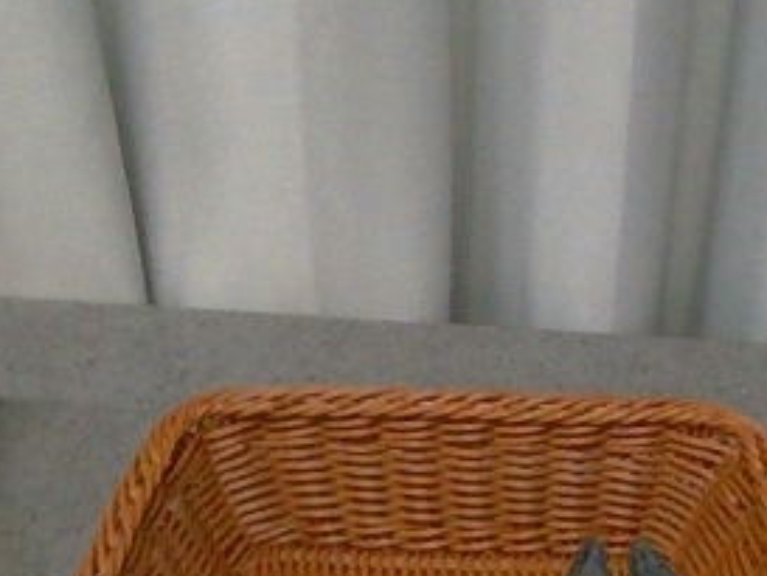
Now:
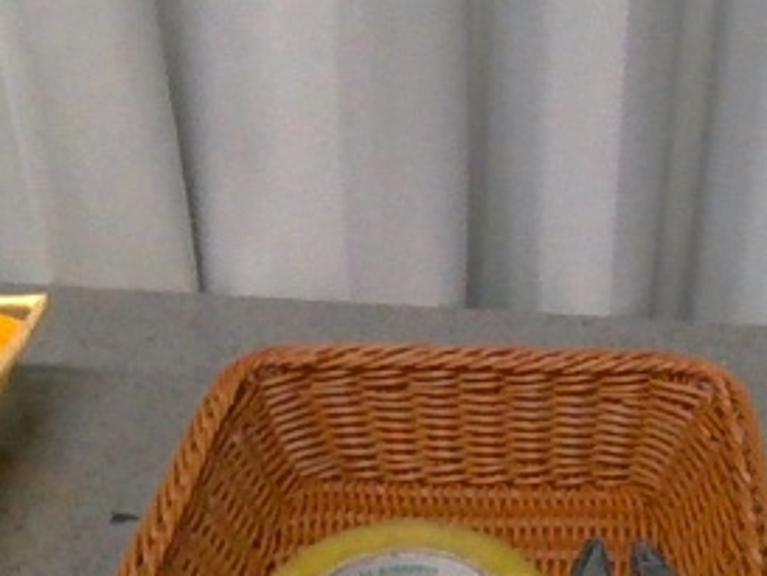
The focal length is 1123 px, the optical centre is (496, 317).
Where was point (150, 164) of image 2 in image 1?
[85, 162]
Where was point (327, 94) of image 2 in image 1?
[287, 83]
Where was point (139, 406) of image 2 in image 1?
[71, 447]
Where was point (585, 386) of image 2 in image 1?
[589, 439]
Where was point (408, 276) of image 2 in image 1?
[384, 288]
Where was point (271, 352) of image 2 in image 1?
[217, 398]
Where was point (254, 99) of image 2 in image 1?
[203, 89]
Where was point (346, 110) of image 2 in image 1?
[310, 103]
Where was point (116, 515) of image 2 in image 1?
out of view
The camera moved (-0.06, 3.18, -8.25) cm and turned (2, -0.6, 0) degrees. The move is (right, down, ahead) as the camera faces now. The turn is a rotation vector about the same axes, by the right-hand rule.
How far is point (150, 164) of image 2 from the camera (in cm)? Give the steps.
Match in image 1: (85, 162)
Lens distortion: small
Without the rotation = (85, 162) rotated by (-2, 0.6, 0) degrees = (100, 202)
Shift in x = 100 - 150 = -50 px
Pixels from centre = 100 - 496 = -396 px
Depth = (focal length * move right - pixels from centre * move ahead) / shift = (1123 * (-0.06) - (-396) * (-8.25)) / (-50) = (-67.38 - 3267) / (-50) = -3334.38 / (-50) = 66.7 cm
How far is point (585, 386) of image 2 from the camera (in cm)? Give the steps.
Match in image 1: (589, 439)
Lens distortion: small
Without the rotation = (589, 439) rotated by (-2, 0.6, 0) degrees = (601, 479)
Shift in y = 479 - 386 = 93 px
Pixels from centre = 479 - 317 = 162 px
Depth = (focal length * move down - pixels from centre * move ahead) / shift = (1123 * 3.18 - 162 * (-8.25)) / 93 = (3571.14 - (-1336.5)) / 93 = 4907.64 / 93 = 52.8 cm
